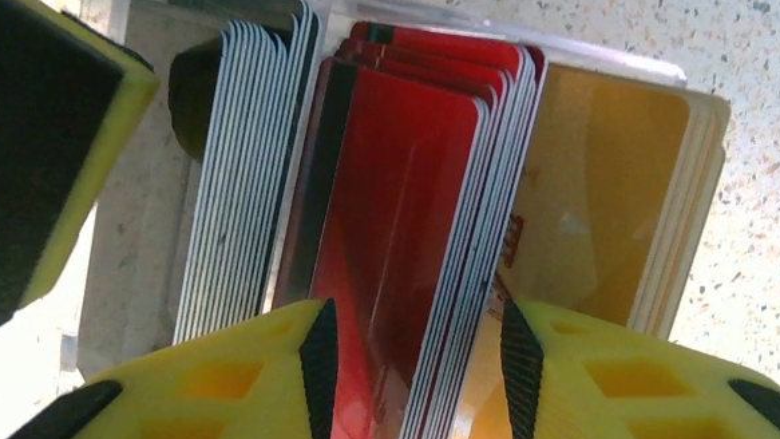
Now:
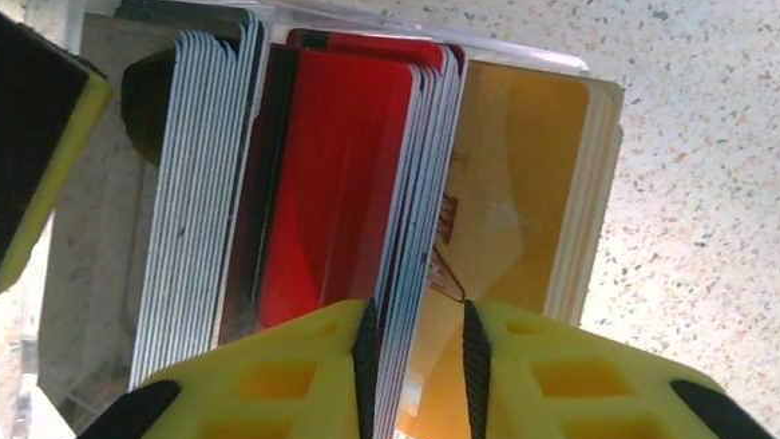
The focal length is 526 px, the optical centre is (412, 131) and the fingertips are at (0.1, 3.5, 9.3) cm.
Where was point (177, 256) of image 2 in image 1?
[217, 264]
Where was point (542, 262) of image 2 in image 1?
[622, 288]
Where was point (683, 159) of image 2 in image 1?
[777, 170]
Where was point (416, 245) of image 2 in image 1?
[477, 270]
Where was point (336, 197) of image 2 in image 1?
[391, 209]
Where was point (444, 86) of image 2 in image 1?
[519, 93]
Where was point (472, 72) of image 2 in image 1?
[551, 78]
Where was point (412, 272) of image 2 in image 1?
[471, 298]
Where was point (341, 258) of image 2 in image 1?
[394, 278]
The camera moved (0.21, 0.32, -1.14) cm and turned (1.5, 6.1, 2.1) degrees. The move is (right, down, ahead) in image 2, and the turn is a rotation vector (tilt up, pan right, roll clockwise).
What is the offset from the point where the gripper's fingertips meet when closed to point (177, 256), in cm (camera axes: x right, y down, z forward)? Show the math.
Same point in image 1: (217, 264)
Lens distortion: small
With the camera's turn undone = (217, 264) rotated by (-1.5, -6.1, -2.1) degrees = (154, 294)
Shift in y = 294 - 256 = 38 px
Pixels from centre = 294 - 131 = 163 px
Depth = (focal length * move down - pixels from centre * move ahead) / shift = (526 * 0.32 - 163 * (-1.14)) / 38 = (168.32 - (-185.82)) / 38 = 354.14 / 38 = 9.3 cm
Right of the camera = (x - centre x) * depth / focal length = (177 - 412) * 9.3 / 526 = -4.2 cm
Down from the camera = (y - centre y) * depth / focal length = (256 - 131) * 9.3 / 526 = 2.2 cm
Offset = (right, down, depth) - fingertips = (-4.2, 2.2, 9.3) - (0.1, 3.5, 9.3) = (-4.3, -1.3, 0.0) cm
Between the fingers? maybe
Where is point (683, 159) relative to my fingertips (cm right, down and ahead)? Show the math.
Same point in image 1: (777, 170)
Lens distortion: small, but the shift is too small to rely on once the turn is undone
Depth by eye ≈ 21.6 cm
Right of the camera = (x - centre x) * depth / focal length = (683 - 412) * 21.6 / 526 = 11.1 cm
Down from the camera = (y - centre y) * depth / focal length = (159 - 131) * 21.6 / 526 = 1.1 cm
Offset = (right, down, depth) - fingertips = (11.1, 1.1, 21.6) - (0.1, 3.5, 9.3) = (11.0, -2.4, 12.3) cm
Between the fingers? no
